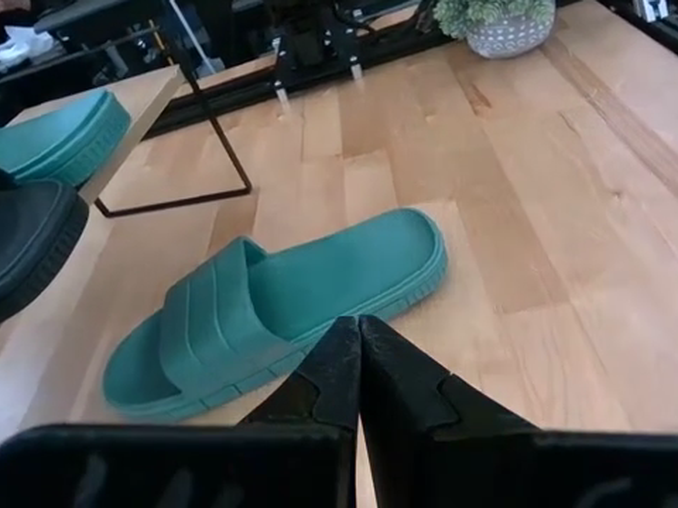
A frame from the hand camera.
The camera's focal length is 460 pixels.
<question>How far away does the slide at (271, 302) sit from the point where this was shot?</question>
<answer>About 344 millimetres.</answer>
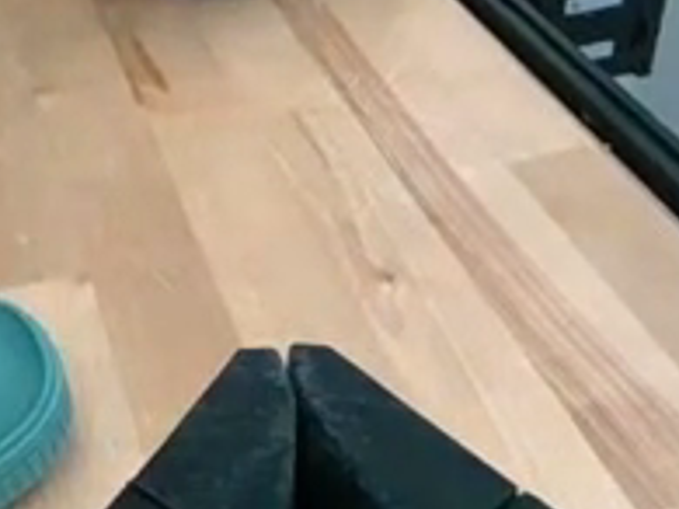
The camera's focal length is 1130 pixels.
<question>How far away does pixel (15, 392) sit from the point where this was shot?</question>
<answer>About 369 millimetres.</answer>
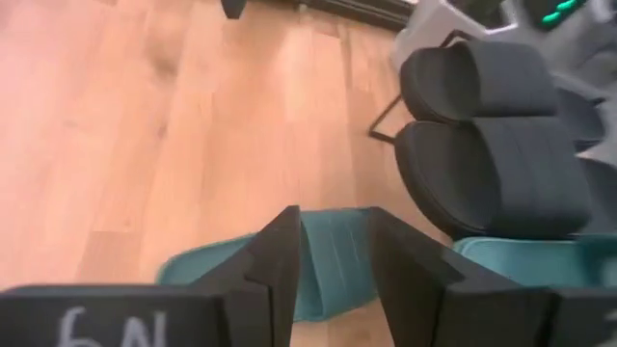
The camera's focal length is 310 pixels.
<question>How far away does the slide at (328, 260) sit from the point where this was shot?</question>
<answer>About 290 millimetres.</answer>
